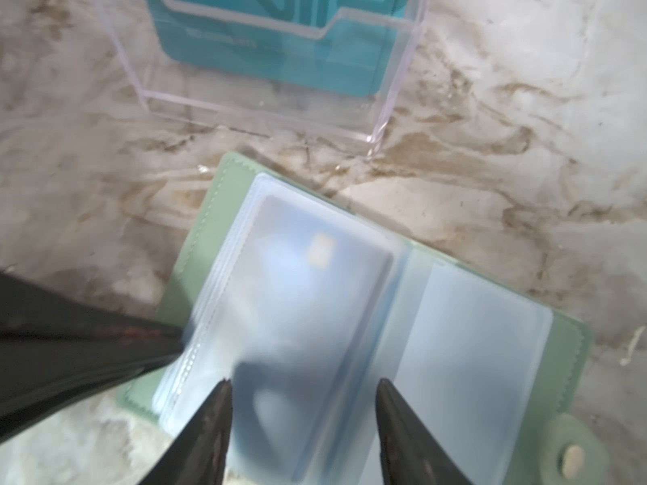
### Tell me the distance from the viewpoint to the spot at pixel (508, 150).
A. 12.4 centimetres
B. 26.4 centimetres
A

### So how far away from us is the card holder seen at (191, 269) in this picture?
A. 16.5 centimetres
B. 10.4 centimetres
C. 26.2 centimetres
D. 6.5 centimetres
B

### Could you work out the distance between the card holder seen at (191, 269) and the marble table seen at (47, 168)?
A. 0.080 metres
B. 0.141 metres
A

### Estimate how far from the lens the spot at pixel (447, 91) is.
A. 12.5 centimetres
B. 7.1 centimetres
A

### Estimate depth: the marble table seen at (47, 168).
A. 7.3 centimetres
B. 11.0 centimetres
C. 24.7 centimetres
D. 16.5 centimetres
B

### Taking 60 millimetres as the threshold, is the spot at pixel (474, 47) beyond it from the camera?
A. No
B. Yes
B

